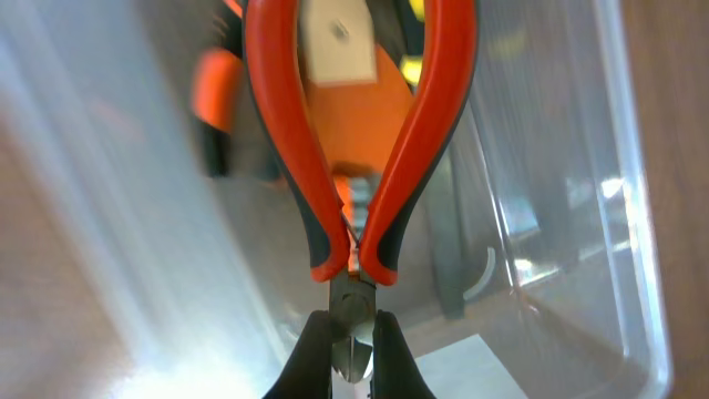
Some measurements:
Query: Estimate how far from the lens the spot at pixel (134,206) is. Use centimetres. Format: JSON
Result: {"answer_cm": 21.1}
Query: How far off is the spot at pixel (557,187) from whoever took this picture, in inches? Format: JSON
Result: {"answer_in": 9.7}
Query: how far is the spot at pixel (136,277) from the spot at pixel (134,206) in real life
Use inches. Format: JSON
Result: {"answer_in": 1.7}
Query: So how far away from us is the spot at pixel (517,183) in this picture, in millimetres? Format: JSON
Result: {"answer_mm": 240}
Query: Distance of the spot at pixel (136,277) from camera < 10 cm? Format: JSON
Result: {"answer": false}
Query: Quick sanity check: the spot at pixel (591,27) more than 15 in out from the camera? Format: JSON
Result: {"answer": false}
